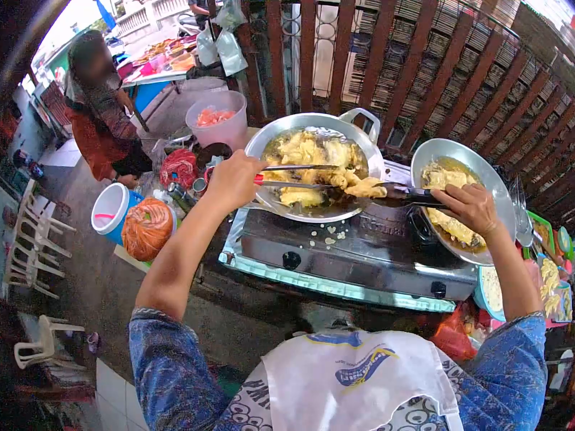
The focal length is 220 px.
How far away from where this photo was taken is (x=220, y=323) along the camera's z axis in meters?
1.161

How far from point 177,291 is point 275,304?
40.56 inches

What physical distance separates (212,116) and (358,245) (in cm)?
99.5

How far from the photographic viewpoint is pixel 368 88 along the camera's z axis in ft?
3.422

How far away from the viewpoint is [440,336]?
53.1 centimetres

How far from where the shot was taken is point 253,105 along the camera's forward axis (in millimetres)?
1281

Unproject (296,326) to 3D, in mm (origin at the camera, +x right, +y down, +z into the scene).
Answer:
(42, 631, 1150)

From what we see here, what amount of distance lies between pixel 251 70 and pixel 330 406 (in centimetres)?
141.6

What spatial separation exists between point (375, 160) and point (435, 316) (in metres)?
0.569

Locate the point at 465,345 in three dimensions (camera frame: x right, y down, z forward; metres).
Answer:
(0.584, 0.438, 0.460)

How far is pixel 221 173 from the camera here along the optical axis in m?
0.324

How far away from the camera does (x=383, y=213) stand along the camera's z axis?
54.2 centimetres

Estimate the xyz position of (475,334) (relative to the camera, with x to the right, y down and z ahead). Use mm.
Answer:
(634, 408, 462)

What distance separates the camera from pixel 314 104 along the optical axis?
4.117ft

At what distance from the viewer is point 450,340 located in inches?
19.94

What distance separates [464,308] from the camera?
498mm

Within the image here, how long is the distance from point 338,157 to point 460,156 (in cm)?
40.4

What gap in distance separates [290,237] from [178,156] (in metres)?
0.803
